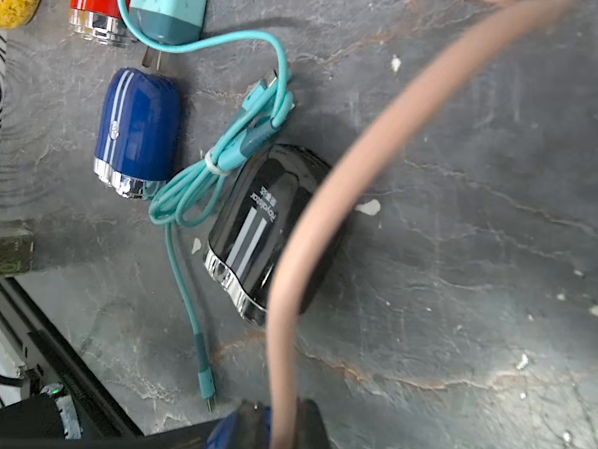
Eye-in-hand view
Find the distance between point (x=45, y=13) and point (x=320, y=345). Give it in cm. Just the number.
37.8

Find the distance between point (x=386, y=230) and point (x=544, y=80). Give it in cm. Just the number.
7.3

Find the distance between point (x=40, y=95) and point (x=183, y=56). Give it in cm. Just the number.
22.5

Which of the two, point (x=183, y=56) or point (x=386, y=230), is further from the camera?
point (x=183, y=56)

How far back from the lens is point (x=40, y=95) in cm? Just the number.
38.6

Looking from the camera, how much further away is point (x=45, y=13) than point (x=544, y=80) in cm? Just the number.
23.5

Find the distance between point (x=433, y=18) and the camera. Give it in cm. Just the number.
15.5

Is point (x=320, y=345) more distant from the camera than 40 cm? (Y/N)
N

